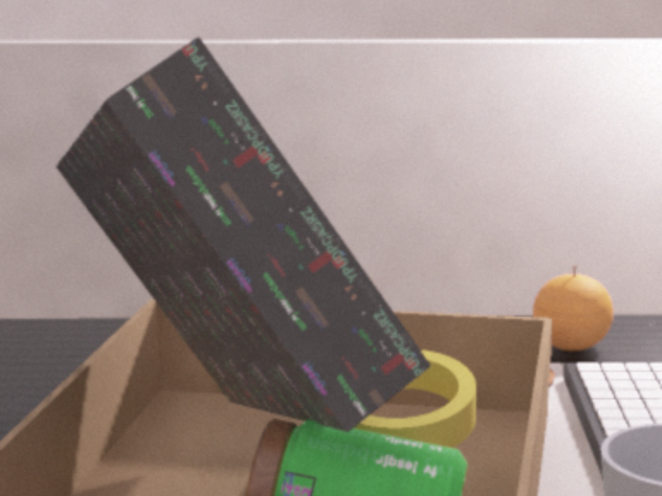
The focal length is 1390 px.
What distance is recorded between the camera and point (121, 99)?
26.18 inches

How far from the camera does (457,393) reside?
868 millimetres

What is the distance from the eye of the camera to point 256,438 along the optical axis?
0.978m

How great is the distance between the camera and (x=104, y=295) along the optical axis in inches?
55.19

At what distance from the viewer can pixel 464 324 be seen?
1.009 metres

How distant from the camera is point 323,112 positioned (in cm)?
135.1

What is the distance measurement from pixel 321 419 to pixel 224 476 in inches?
8.53

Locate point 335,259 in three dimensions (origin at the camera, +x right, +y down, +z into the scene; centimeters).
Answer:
(0.2, 0.6, 68.9)

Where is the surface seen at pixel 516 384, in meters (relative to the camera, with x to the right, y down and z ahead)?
(0.136, 0.100, 1.013)

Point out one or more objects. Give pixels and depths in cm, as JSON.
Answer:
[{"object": "box", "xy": [237, 247], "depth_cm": 67.6}]

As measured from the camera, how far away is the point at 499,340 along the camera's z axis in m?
1.007

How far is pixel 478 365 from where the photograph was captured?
1015 mm
